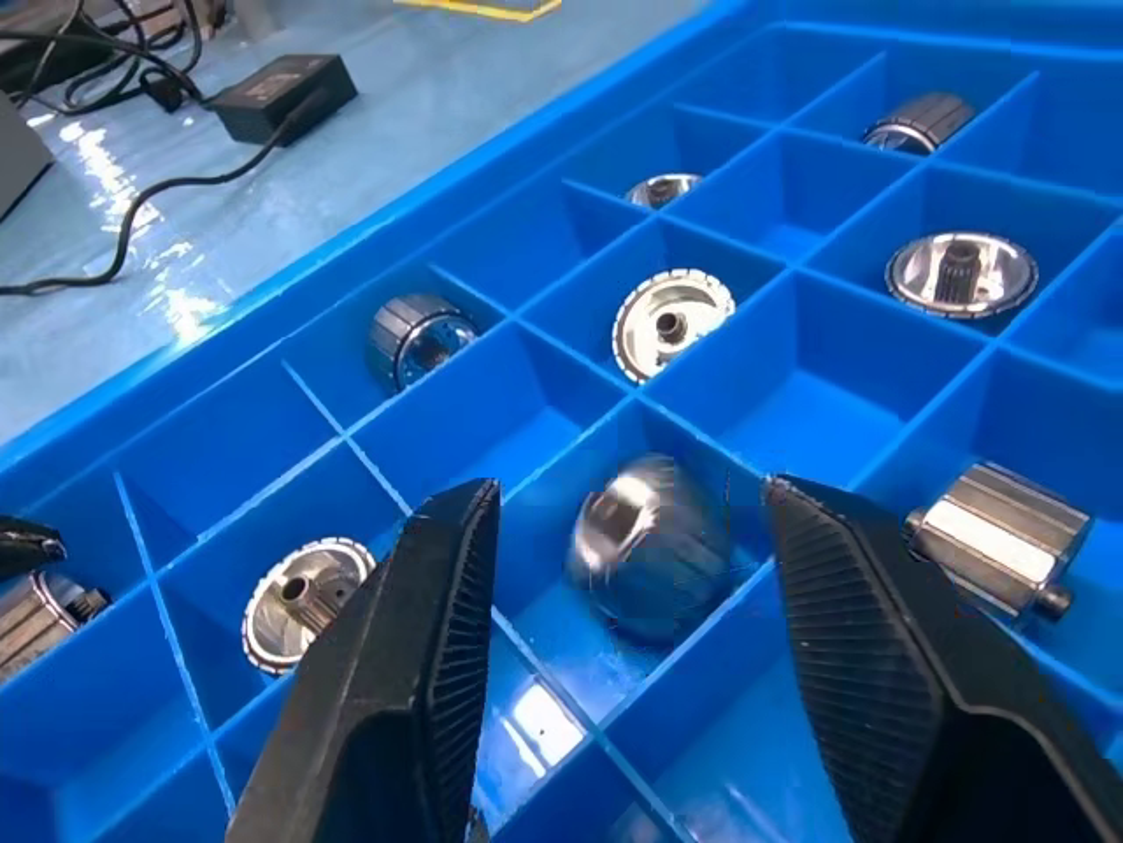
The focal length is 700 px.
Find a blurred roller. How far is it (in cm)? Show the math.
Pixel: (646, 543)
Edge pixels: (593, 604), (708, 501)
Apparent size = sqrt((708 - 593)^2 + (604 - 501)^2) = 154 px
Physical size ≈ 3.3 cm
Depth = focal length * physical size / apparent size = 700 * 3.3 / 154 = 15.0 cm
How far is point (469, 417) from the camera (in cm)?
19.6
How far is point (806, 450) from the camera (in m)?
0.182
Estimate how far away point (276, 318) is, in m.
0.195
